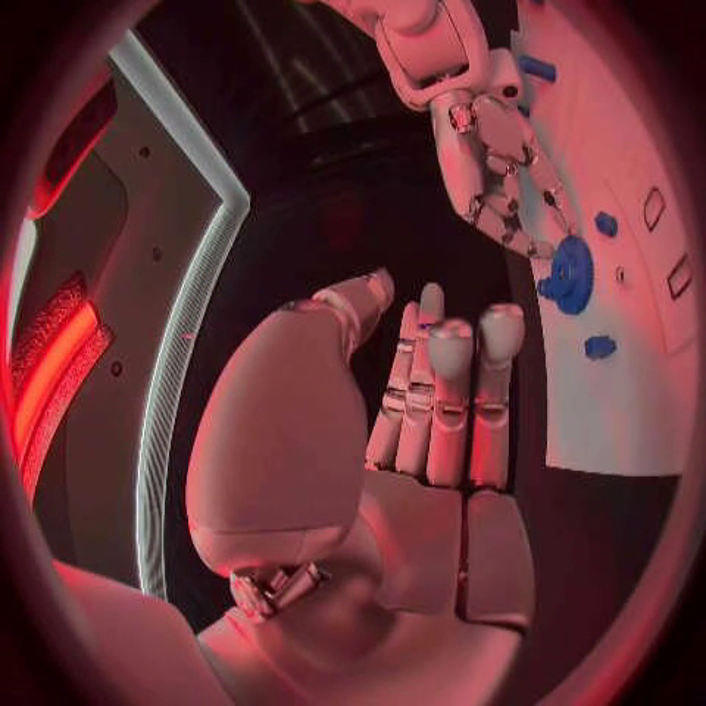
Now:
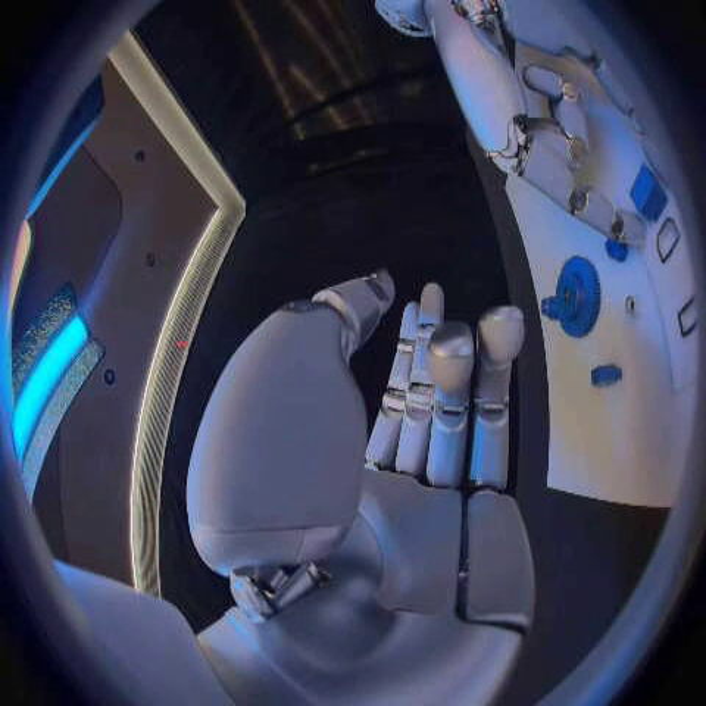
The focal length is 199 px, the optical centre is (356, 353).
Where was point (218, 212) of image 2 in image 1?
[223, 206]
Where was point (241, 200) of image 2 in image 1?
[246, 194]
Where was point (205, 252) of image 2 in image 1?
[210, 245]
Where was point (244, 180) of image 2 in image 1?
[249, 174]
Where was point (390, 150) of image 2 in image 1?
[394, 143]
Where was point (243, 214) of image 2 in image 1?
[248, 207]
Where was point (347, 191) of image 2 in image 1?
[352, 184]
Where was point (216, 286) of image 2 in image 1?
[222, 279]
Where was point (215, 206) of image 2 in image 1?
[220, 200]
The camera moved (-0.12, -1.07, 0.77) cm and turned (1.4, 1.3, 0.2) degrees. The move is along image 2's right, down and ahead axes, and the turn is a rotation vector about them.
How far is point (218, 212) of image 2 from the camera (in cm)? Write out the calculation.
Match in image 1: (223, 206)
Lens distortion: too large to triangulate
Depth ≈ 118.2 cm
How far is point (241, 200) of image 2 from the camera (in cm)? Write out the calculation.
Match in image 1: (246, 194)
Lens distortion: too large to triangulate
Depth ≈ 135.1 cm
